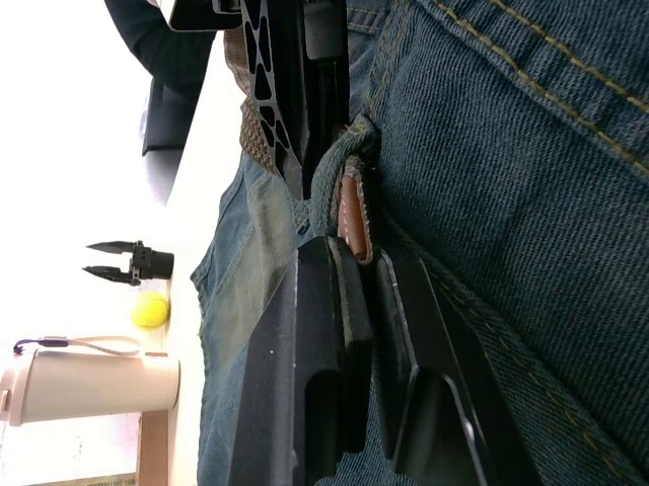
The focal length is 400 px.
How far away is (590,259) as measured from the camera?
7.4 centimetres

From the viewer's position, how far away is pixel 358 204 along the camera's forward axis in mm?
90

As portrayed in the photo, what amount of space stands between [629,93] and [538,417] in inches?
2.45

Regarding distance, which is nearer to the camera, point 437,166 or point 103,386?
point 437,166

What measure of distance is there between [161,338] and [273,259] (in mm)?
508

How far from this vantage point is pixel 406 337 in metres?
0.06

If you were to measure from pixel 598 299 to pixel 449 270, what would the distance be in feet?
0.10

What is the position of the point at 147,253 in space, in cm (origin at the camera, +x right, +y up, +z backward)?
(-30.9, -2.3, -70.2)

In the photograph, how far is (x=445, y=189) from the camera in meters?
0.10

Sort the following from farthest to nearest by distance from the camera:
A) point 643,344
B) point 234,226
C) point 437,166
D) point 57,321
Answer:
point 57,321 > point 234,226 > point 437,166 > point 643,344

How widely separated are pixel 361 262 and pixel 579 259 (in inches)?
1.64

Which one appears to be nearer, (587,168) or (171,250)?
(587,168)

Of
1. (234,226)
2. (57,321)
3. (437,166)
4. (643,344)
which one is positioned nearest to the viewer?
(643,344)

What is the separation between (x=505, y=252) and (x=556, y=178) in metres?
0.02

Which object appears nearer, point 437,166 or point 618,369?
point 618,369

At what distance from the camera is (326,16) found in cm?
11.2

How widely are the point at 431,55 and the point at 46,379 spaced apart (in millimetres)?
542

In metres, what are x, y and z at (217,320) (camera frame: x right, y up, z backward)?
(-0.102, -0.077, -0.385)

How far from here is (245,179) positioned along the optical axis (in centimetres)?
37.2

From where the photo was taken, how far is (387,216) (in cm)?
10.9

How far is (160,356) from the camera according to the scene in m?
0.55

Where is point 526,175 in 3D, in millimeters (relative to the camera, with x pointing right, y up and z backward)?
(42, 13, -81)

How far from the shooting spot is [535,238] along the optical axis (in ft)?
0.27
